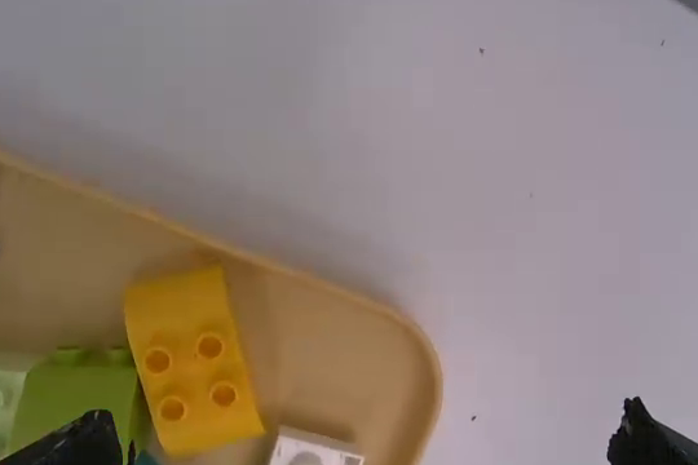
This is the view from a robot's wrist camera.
### What left-right shift would put the TCP in line with the yellow-orange block @ (191,362)? Give it in metres.
0.054 to the left

### Tell me the distance from the viewpoint to the yellow-orange block @ (191,362). Give it in metres. Leave out the unit.
0.160

